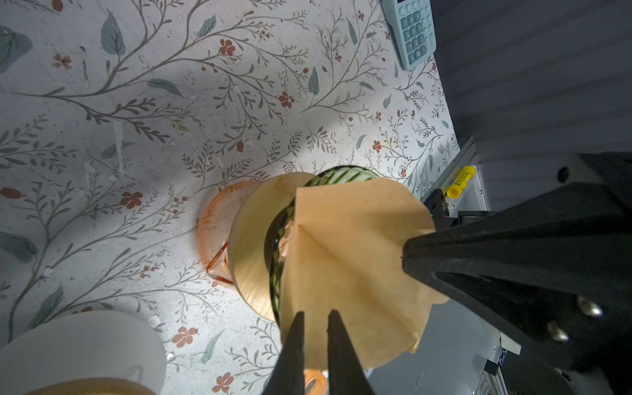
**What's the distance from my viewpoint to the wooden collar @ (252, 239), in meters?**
0.140m from the camera.

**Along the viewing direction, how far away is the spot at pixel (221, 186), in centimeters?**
Maybe 22.3cm.

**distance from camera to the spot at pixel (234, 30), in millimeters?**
Approximately 231mm.

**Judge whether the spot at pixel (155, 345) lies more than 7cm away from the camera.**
yes

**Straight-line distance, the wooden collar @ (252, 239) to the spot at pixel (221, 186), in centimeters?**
About 10.6cm apart.

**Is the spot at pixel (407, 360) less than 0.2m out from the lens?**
no

